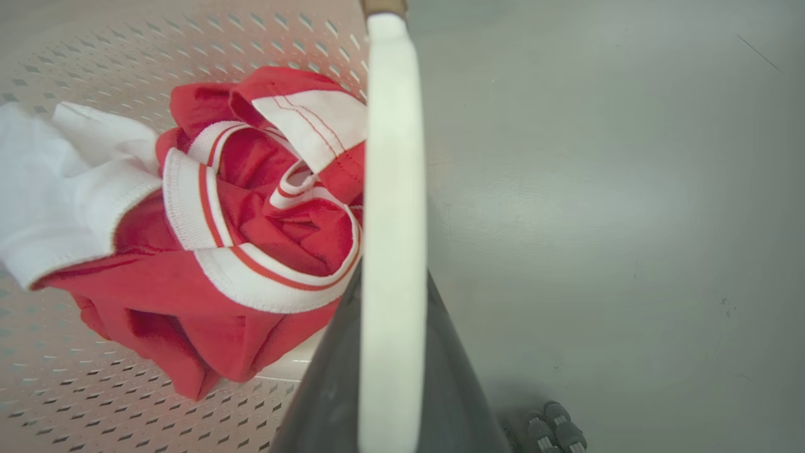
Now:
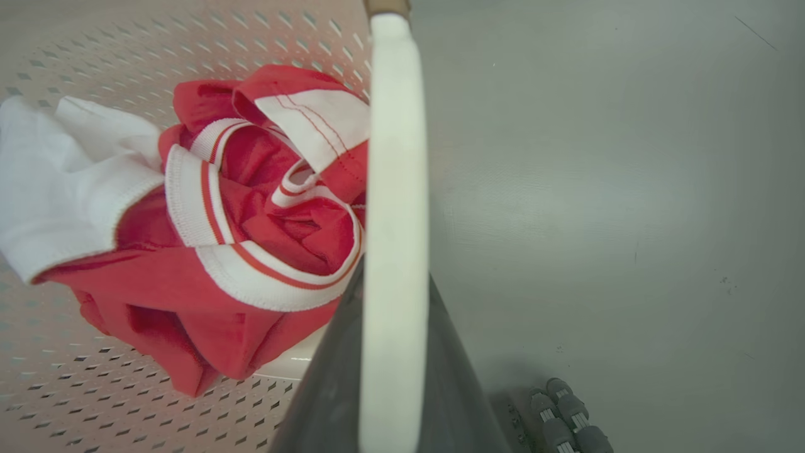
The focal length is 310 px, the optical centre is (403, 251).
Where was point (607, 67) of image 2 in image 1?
[605, 70]
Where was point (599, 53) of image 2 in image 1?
[597, 56]
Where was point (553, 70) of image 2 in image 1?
[550, 74]
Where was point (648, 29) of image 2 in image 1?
[645, 31]
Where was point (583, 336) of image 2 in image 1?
[585, 339]
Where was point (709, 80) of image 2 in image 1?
[707, 82]
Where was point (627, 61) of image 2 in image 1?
[625, 64]
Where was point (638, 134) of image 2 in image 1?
[636, 137]
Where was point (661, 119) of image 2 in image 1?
[660, 121]
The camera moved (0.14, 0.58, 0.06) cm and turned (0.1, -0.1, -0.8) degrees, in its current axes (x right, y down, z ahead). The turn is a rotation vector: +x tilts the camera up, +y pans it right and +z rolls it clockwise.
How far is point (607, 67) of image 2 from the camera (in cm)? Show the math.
Match in image 1: (605, 70)
Lens distortion: small
With the camera's turn undone = (605, 70) rotated by (-0.1, 0.1, 0.8) degrees = (608, 73)
Shift in y = 73 - 67 = 6 px, too small to triangulate
Estimated depth ~ 28.9 cm
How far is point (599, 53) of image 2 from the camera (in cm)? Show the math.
Match in image 1: (597, 56)
Lens distortion: small
With the camera's turn undone = (597, 56) rotated by (-0.1, 0.1, 0.8) degrees = (600, 59)
Shift in y = 59 - 53 = 6 px, too small to triangulate
Estimated depth ~ 28.9 cm
